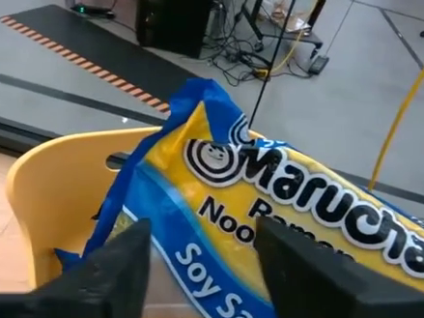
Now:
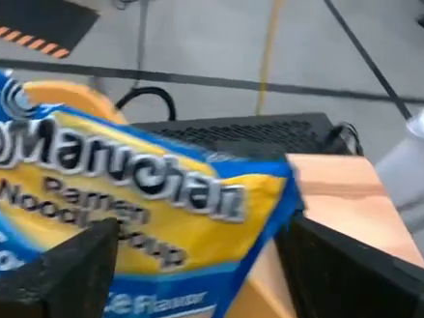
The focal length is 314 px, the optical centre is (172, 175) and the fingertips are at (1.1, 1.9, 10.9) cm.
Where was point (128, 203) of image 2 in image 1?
[330, 246]
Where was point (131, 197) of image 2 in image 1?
[336, 241]
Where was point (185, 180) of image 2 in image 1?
[406, 237]
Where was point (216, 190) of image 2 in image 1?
out of view
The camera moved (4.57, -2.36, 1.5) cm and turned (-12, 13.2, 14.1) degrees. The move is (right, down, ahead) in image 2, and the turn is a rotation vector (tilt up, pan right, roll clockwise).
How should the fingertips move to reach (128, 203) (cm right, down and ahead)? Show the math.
In image 1: (330, 246)
Lens distortion: small
Without the rotation = (330, 246) rotated by (12, -13.2, -14.1) degrees = (250, 148)
Parallax in x = 250 − 128 = 122 px
Pixels from centre = 250 − 172 = 78 px
Depth = (focal length × move right − pixels from centre × move ahead) / parallax = (314 × 4.57 − 78 × 1.5) / 122 = (1434.98 − 117) / 122 = 1317.98 / 122 = 10.8 cm
Right of the camera = (x − centre x) × depth / focal length = (128 − 172) × 10.8 / 314 = -1.5 cm
Down from the camera = (y − centre y) × depth / focal length = (203 − 175) × 10.8 / 314 = 1.0 cm
From the fingertips = (right, down, depth) − fingertips = (-1.5, 1.0, 10.8) − (1.1, 1.9, 10.9) = (-2.6, -0.9, -0.1) cm
Between the fingers? maybe
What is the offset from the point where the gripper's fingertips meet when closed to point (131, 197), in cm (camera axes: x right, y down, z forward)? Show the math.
In image 1: (336, 241)
Lens distortion: small
Without the rotation = (336, 241) rotated by (12, -13.2, -14.1) degrees = (254, 143)
Parallax in x = 254 − 131 = 123 px
Pixels from centre = 254 − 172 = 82 px
Depth = (focal length × move right − pixels from centre × move ahead) / parallax = (314 × 4.57 − 82 × 1.5) / 123 = (1434.98 − 123) / 123 = 1311.98 / 123 = 10.7 cm
Right of the camera = (x − centre x) × depth / focal length = (131 − 172) × 10.7 / 314 = -1.4 cm
Down from the camera = (y − centre y) × depth / focal length = (197 − 175) × 10.7 / 314 = 0.7 cm
From the fingertips = (right, down, depth) − fingertips = (-1.4, 0.7, 10.7) − (1.1, 1.9, 10.9) = (-2.5, -1.2, -0.2) cm
Between the fingers? maybe
